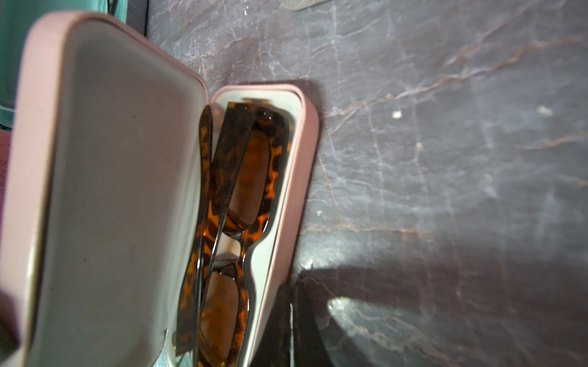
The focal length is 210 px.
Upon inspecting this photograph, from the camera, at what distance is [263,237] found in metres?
0.094

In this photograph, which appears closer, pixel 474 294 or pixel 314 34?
pixel 474 294

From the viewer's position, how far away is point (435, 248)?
71mm

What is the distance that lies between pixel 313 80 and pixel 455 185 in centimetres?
7.2

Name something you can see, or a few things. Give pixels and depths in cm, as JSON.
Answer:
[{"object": "pink case", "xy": [307, 143], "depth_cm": 9.2}]

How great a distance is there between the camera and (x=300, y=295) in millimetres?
85

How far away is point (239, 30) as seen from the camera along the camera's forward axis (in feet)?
0.432

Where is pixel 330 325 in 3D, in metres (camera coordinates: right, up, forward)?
(0.018, -0.059, 0.090)

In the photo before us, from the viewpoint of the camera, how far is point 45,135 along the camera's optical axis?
6.1 cm

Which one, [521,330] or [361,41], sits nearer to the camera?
[521,330]

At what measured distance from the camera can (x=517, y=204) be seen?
2.41 inches

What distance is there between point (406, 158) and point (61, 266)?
0.414 ft

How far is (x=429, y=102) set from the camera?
2.93 inches

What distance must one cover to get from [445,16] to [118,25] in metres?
0.113

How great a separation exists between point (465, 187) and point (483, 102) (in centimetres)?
2.6

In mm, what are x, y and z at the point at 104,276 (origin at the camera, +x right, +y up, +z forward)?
(-73, -36, 81)

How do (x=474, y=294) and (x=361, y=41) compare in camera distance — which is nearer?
(x=474, y=294)

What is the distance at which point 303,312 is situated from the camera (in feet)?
0.250
